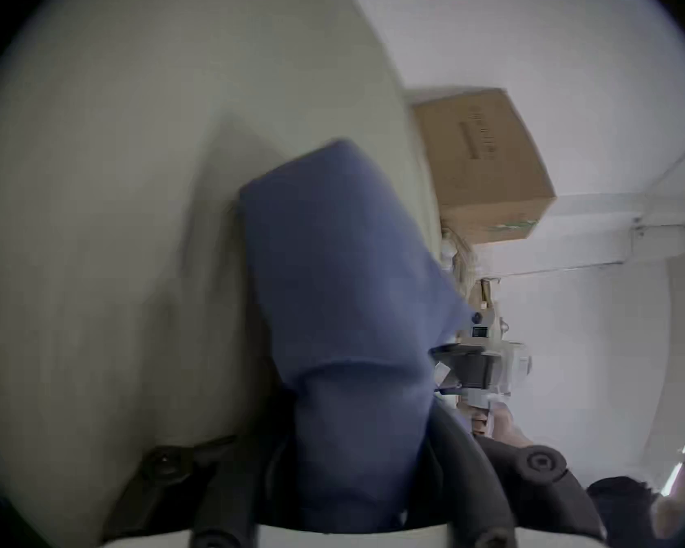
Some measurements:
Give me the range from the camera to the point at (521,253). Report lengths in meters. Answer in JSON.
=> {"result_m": 2.214}
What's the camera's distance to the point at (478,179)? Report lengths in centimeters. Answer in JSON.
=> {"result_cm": 73.3}
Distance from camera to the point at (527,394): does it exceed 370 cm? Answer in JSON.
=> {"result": false}
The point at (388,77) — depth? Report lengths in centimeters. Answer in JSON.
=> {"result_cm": 39.7}
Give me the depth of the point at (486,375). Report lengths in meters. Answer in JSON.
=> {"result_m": 0.194}
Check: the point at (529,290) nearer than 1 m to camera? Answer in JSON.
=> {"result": false}
